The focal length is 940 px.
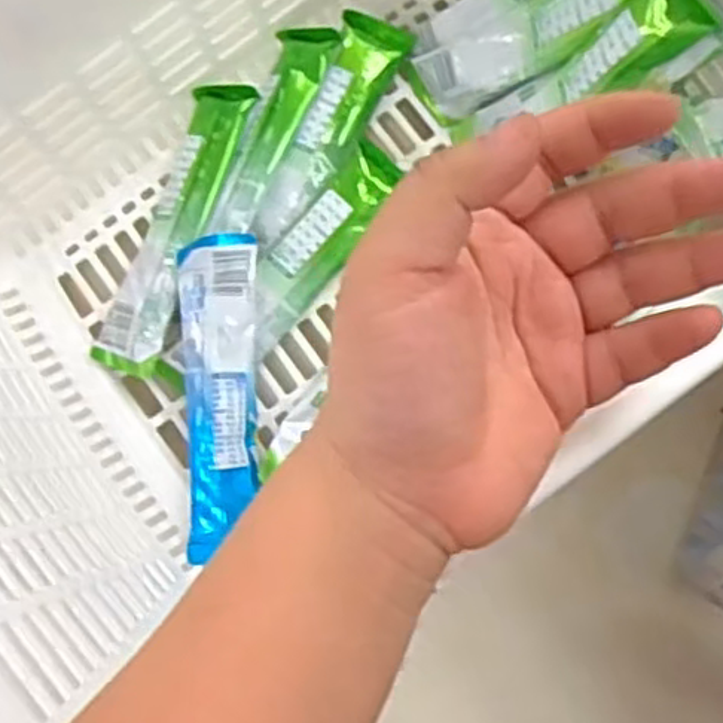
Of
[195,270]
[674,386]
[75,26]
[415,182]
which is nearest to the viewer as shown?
[415,182]

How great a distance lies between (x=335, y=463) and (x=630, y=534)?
32.3 cm

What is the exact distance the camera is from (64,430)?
1.606ft

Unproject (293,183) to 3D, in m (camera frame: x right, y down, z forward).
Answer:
(-0.037, -0.096, 0.507)

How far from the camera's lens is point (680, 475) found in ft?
1.67

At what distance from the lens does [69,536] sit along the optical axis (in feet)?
1.38

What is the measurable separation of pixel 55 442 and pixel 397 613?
28.6 centimetres

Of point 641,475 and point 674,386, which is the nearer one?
point 674,386

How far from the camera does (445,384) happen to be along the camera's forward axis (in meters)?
0.22

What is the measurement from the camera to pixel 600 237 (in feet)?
0.85

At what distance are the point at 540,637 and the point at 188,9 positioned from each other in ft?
1.22

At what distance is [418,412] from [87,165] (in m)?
0.35

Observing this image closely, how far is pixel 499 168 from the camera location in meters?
0.21

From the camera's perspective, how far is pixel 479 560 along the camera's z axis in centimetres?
51.5

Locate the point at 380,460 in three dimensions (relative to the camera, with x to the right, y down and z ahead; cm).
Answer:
(0.4, 2.4, 22.6)

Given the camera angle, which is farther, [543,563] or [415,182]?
[543,563]

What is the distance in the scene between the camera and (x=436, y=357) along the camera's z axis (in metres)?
0.22

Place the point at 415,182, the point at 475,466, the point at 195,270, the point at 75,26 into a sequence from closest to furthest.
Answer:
the point at 415,182 → the point at 475,466 → the point at 75,26 → the point at 195,270

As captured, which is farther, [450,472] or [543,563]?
[543,563]

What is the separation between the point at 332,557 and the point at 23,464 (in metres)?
0.25

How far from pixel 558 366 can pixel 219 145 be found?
11.77 inches

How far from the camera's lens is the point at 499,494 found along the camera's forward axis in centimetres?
24.4

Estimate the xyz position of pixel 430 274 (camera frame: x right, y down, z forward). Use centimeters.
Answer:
(1.6, -2.0, 21.8)
